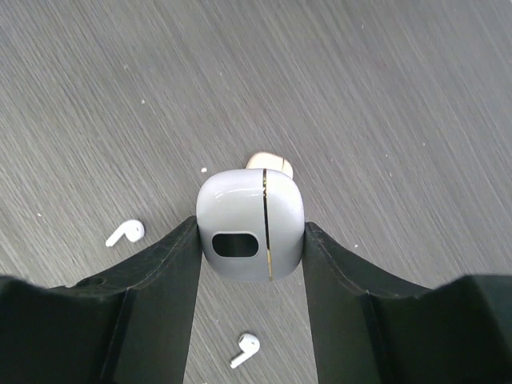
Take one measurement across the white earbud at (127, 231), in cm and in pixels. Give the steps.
True size ≈ 2.7 cm
Endpoints: (111, 235), (144, 228)
Apparent size = √((144 - 111)² + (235 - 228)²) = 34 px
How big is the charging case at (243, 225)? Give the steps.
True size ≈ 4.3 cm
Endpoints: (198, 225), (304, 225)
Apparent size = 304 - 198 = 106 px
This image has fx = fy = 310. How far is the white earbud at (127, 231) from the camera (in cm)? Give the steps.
Distance from the camera = focal length · true size / apparent size = 310 · 2.7 / 34 = 24.6 cm
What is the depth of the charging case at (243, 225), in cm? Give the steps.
Distance from the camera = focal length · true size / apparent size = 310 · 4.3 / 106 = 12.6 cm
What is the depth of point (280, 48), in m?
0.324
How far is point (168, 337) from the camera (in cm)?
8.8
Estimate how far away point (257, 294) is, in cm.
28.7
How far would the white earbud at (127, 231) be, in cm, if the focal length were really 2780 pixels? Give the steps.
Distance from the camera = focal length · true size / apparent size = 2780 · 2.7 / 34 = 220.8 cm
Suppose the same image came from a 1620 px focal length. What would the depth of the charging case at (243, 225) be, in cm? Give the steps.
Distance from the camera = focal length · true size / apparent size = 1620 · 4.3 / 106 = 65.7 cm
